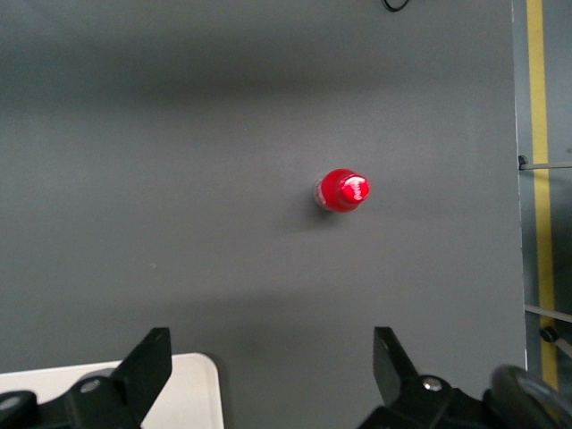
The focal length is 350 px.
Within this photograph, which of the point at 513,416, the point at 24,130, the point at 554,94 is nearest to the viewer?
the point at 513,416

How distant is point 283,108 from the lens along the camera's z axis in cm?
49.9

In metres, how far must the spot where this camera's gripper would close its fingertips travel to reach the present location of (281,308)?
0.37

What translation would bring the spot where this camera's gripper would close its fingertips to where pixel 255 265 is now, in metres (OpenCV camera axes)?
(-0.042, 0.022, 0.354)

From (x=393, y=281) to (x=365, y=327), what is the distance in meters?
0.08

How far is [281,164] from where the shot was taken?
50.3 centimetres

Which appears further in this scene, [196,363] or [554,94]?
[554,94]

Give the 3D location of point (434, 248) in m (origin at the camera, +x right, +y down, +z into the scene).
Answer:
(0.218, 0.050, 0.517)

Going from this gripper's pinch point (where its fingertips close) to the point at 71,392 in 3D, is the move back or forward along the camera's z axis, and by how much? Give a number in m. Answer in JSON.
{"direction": "back", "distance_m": 0.059}

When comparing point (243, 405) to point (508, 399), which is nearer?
point (508, 399)

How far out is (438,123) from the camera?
0.51 metres

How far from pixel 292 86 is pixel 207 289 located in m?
0.32

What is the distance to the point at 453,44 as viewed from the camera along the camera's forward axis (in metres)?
0.50

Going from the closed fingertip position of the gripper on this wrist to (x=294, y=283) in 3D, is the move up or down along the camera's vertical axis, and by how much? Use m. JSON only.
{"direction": "down", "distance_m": 0.049}

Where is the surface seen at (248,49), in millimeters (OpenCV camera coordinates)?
(-60, -238, 493)

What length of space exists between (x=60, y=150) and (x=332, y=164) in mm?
392

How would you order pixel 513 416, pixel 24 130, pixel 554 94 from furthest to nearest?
1. pixel 554 94
2. pixel 24 130
3. pixel 513 416

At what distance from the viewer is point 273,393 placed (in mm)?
519

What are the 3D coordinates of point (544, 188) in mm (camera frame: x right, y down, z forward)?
(997, -105, 1335)

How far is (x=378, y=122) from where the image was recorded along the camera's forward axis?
1.656 feet

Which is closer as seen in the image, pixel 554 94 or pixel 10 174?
pixel 10 174

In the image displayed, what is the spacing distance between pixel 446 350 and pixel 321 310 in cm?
20.5

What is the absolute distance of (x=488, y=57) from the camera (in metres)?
0.51

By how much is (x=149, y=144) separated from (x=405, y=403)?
49.2cm

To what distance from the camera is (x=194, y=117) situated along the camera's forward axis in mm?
495

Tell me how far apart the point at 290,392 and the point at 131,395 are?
1.522 ft

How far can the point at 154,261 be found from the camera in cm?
50.3
